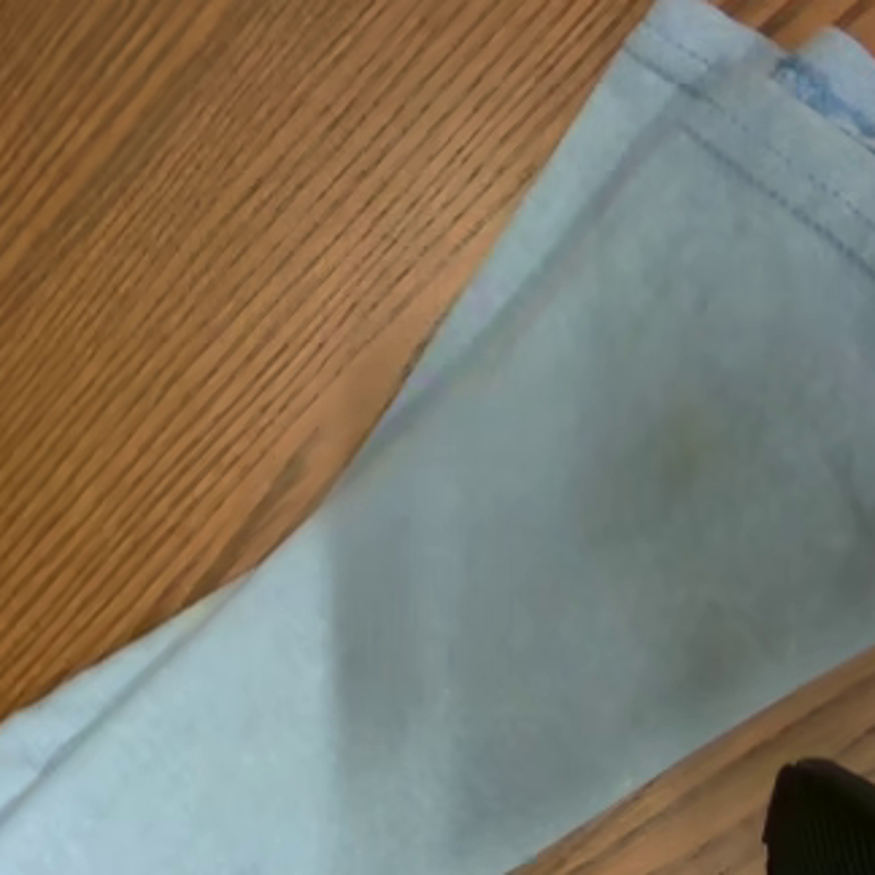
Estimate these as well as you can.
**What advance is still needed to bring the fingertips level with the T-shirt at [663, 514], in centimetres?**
10.5 cm

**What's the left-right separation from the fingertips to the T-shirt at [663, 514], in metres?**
right 0.068 m

